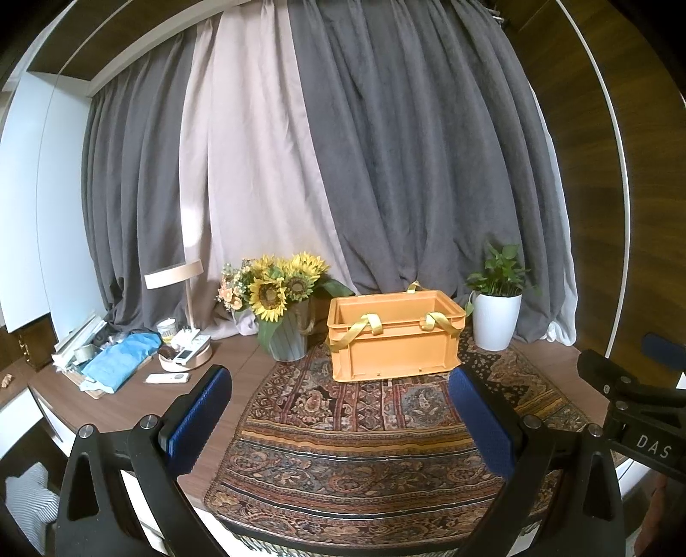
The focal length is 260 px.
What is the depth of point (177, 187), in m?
0.715
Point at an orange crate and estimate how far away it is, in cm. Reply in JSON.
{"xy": [395, 339], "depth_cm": 52.7}
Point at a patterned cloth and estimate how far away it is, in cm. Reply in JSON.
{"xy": [365, 463], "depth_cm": 33.9}
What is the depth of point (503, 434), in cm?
6.0
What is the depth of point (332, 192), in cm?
73.2
